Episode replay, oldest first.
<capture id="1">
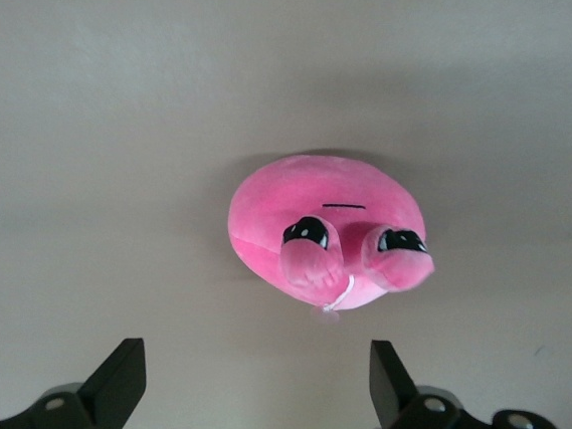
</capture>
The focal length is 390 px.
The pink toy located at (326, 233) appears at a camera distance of 284 mm.
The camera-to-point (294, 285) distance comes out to 272 mm.
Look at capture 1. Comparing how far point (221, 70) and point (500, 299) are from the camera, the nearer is point (221, 70).
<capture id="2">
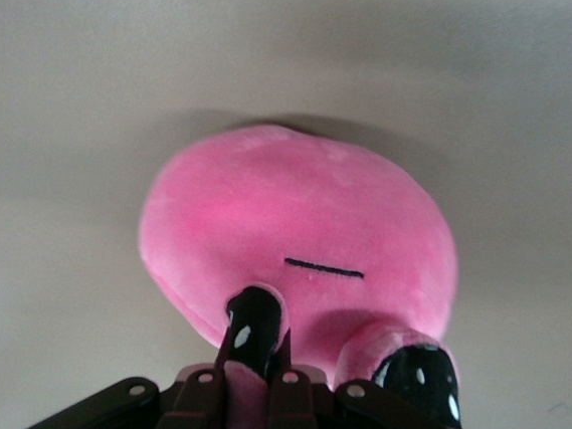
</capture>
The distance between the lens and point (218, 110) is 270 mm.
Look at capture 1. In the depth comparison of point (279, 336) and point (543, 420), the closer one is point (543, 420).
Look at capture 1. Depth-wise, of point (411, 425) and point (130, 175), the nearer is point (411, 425).
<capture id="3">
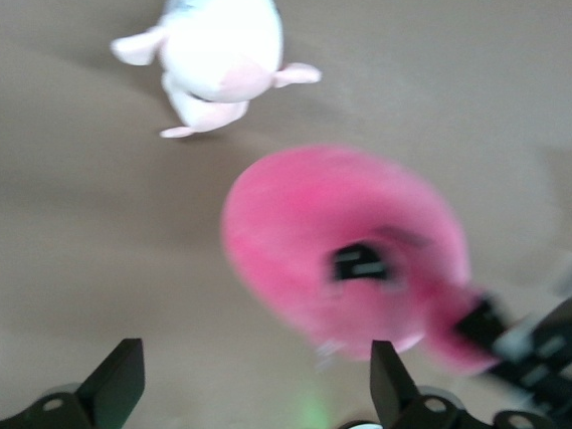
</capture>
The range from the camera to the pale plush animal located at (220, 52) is 296 mm.
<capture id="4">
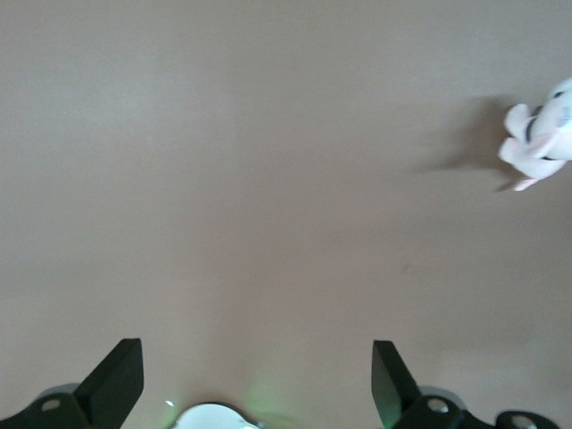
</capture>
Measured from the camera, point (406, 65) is 623 mm away.
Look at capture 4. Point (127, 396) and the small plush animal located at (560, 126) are 578 mm apart.
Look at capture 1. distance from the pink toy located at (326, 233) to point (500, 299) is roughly 352 mm
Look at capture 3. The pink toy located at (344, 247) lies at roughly 356 mm from the camera.
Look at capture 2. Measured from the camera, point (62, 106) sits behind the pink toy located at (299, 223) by 76 mm.
